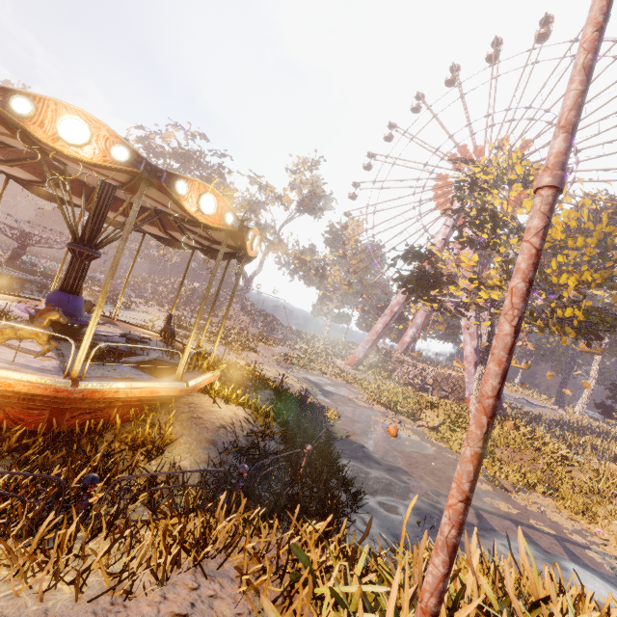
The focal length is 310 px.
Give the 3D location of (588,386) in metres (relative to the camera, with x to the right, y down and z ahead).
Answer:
(13.27, 3.68, 14.62)

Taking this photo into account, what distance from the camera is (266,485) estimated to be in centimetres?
555

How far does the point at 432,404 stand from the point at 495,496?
376 inches

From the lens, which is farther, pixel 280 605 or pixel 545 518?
pixel 545 518

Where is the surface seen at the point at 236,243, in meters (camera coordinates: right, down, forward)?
(-1.85, -1.68, 7.96)

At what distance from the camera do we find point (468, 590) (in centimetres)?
344

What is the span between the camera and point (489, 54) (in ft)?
138

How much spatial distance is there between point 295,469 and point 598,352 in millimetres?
32814

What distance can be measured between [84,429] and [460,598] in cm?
590

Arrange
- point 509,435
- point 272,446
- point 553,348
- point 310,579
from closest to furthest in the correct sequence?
point 310,579, point 272,446, point 509,435, point 553,348

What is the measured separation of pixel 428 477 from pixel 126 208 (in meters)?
13.4

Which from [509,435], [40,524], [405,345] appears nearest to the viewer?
[40,524]

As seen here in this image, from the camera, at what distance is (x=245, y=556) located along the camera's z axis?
3371mm

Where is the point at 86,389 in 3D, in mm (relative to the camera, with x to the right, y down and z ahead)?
(-3368, 1235, 4676)

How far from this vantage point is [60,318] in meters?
5.15

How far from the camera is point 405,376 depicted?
3466cm

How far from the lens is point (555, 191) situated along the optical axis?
2496mm

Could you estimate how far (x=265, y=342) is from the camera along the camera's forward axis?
3075 cm

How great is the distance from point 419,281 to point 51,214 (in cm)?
6537

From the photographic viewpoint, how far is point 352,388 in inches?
1004

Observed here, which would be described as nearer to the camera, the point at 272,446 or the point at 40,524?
the point at 40,524

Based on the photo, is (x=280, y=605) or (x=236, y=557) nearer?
(x=280, y=605)

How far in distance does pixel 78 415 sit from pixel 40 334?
1.46 metres
